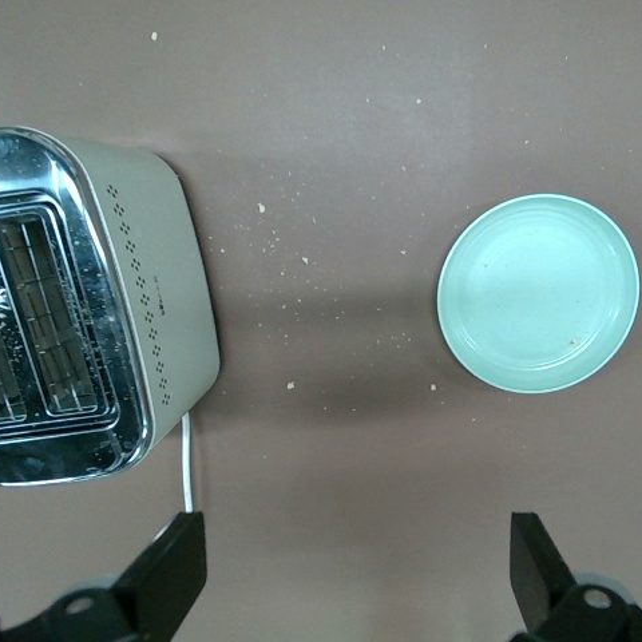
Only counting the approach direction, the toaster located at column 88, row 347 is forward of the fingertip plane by 19.0 centimetres.
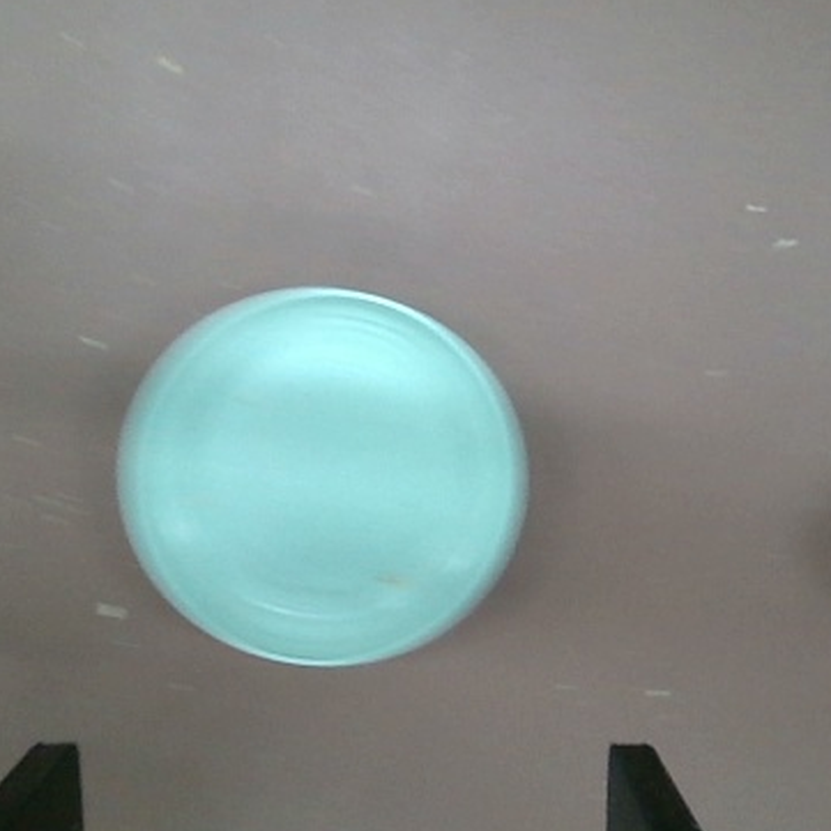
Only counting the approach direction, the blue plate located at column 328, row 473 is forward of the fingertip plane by 31.0 centimetres.
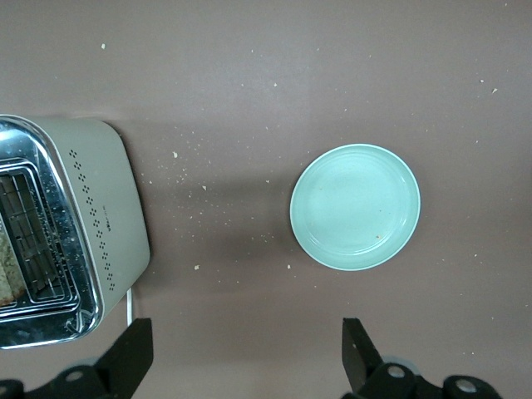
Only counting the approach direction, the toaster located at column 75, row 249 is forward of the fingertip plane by 16.4 centimetres.
